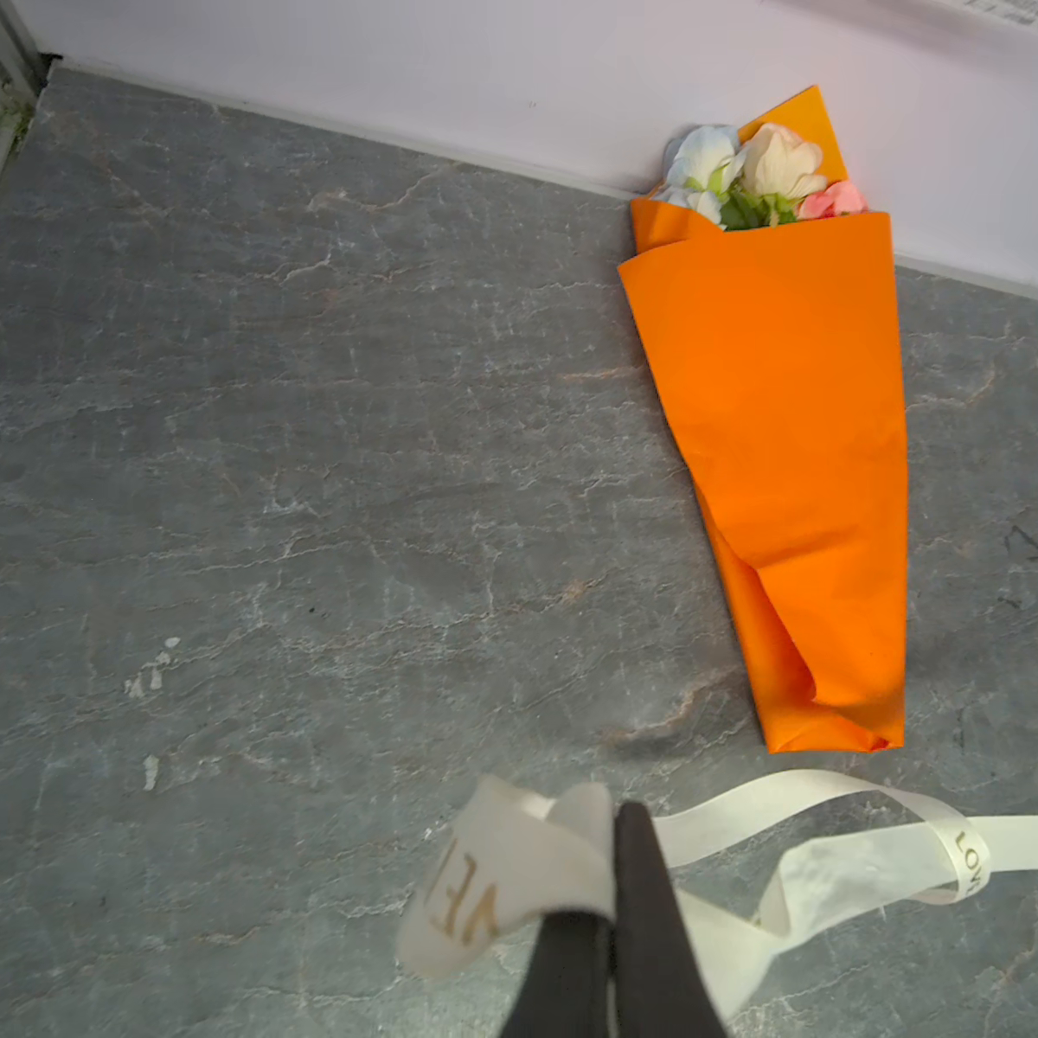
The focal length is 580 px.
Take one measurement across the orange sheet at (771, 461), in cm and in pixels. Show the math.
Real size ≈ 40.8 cm
Edges: (753, 230), (795, 750)
Size in pixels = √((795 - 753)² + (750 - 230)²) = 522 px
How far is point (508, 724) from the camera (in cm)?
39.5
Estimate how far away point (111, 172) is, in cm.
43.7
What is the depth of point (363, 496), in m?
0.415
